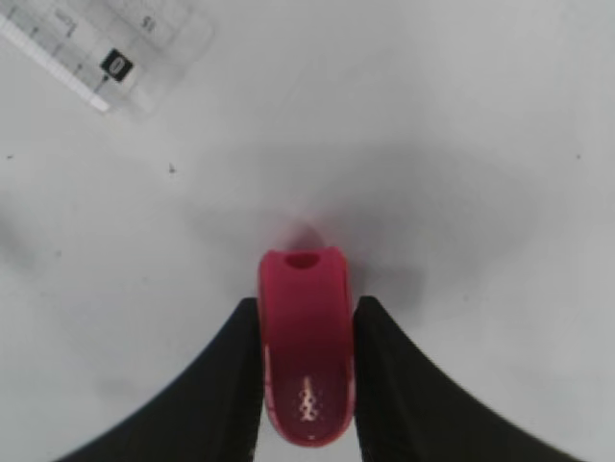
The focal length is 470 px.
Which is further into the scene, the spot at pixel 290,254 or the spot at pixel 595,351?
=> spot at pixel 595,351
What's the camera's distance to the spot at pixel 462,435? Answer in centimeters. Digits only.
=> 6.4
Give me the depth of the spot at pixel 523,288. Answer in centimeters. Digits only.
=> 13.1
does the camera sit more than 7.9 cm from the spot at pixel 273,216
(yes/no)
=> yes
